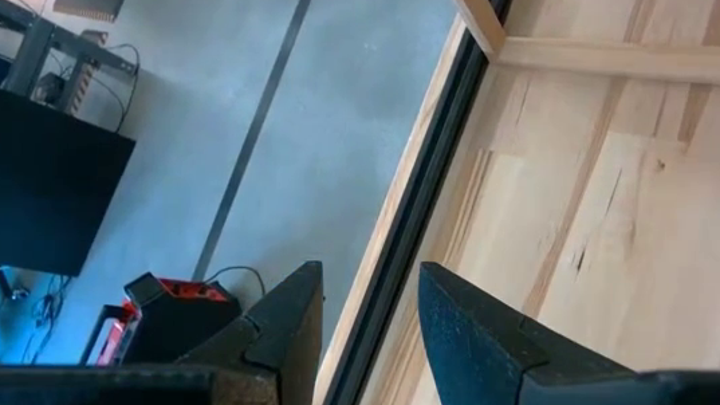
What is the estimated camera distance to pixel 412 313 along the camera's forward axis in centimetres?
33.0

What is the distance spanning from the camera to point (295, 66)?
178.5 cm

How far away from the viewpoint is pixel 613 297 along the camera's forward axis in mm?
265

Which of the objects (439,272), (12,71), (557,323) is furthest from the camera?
(12,71)

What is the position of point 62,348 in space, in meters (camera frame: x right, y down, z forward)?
(-1.643, 0.803, 2.280)

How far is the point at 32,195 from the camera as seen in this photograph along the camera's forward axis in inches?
82.19

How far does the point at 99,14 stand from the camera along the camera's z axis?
9.915 feet

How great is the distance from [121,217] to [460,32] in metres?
2.355

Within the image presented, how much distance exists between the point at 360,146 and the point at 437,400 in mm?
1238

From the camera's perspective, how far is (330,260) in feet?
4.729

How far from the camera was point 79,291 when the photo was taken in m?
2.313

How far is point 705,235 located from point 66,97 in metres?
2.977

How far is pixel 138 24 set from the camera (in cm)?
270.8

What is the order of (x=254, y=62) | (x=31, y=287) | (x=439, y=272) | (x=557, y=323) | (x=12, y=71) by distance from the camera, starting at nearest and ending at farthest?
(x=439, y=272) → (x=557, y=323) → (x=254, y=62) → (x=12, y=71) → (x=31, y=287)

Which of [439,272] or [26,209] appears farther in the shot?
[26,209]

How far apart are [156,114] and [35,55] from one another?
2.175 feet

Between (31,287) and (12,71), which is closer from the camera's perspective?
(12,71)

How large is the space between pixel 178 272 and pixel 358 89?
111.5 cm

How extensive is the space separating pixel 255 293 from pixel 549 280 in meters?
1.423

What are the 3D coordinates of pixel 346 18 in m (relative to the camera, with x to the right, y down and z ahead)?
(-0.054, -0.717, 1.691)

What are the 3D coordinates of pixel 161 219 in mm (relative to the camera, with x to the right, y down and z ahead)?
(-961, 81, 2047)

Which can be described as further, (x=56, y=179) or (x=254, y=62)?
(x=56, y=179)

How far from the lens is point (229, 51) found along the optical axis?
6.811ft
